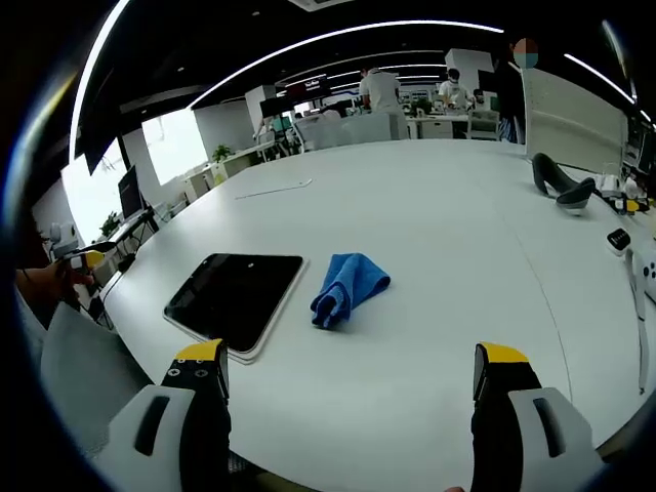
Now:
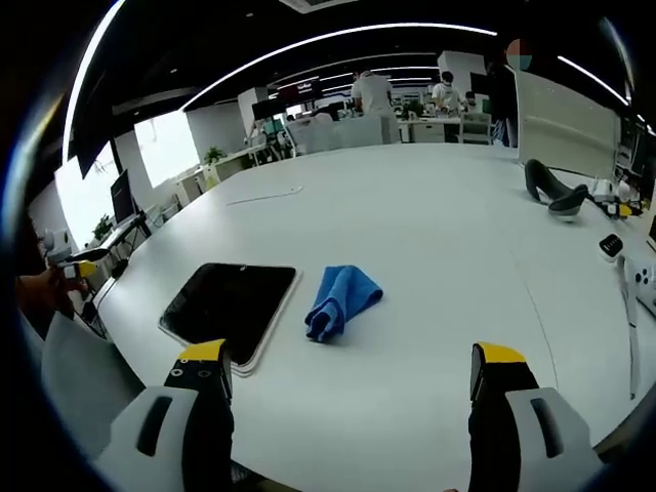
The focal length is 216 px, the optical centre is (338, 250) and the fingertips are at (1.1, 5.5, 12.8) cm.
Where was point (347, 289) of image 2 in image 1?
[353, 275]
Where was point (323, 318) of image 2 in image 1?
[329, 302]
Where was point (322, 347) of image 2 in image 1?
[327, 334]
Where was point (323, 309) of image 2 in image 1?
[329, 292]
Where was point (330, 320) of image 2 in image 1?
[336, 304]
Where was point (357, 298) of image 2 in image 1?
[364, 285]
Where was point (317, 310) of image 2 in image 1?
[323, 294]
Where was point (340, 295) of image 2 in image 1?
[347, 280]
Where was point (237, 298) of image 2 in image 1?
[243, 287]
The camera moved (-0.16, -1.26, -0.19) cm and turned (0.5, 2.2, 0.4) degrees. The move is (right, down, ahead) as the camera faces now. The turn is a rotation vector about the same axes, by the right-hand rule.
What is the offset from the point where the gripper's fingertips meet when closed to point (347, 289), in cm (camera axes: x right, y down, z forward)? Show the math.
Same point in image 1: (353, 275)
Lens distortion: small
Without the rotation = (353, 275) rotated by (-0.5, -2.2, -0.4) degrees = (345, 277)
Disparity in y = 277 - 289 = -12 px
Pixels from centre = 277 - 250 = 27 px
Depth = (focal length * move down - pixels from centre * move ahead) / disparity = (216 * (-1.26) - 27 * (-0.19)) / (-12) = (-272.16 - (-5.13)) / (-12) = -267.03 / (-12) = 22.3 cm
Right of the camera ~ 0.9 cm
Down from the camera ~ 4.2 cm
From the fingertips = (right, down, depth) - fingertips = (0.9, 4.2, 22.3) - (1.1, 5.5, 12.8) = (-0.2, -1.3, 9.5) cm
Would closing now pinch that exact spot? no
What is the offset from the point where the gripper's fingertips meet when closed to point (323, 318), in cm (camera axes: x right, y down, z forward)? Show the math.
Same point in image 1: (329, 302)
Lens distortion: small
Without the rotation = (329, 302) rotated by (-0.5, -2.2, -0.4) degrees = (321, 304)
Disparity in y = 304 - 318 = -14 px
Pixels from centre = 304 - 250 = 54 px
Depth = (focal length * move down - pixels from centre * move ahead) / disparity = (216 * (-1.26) - 54 * (-0.19)) / (-14) = (-272.16 - (-10.26)) / (-14) = -261.9 / (-14) = 18.7 cm
Right of the camera ~ -1.3 cm
Down from the camera ~ 6.1 cm
From the fingertips = (right, down, depth) - fingertips = (-1.3, 6.1, 18.7) - (1.1, 5.5, 12.8) = (-2.4, 0.6, 5.9) cm
Would closing now pinch that exact spot? no
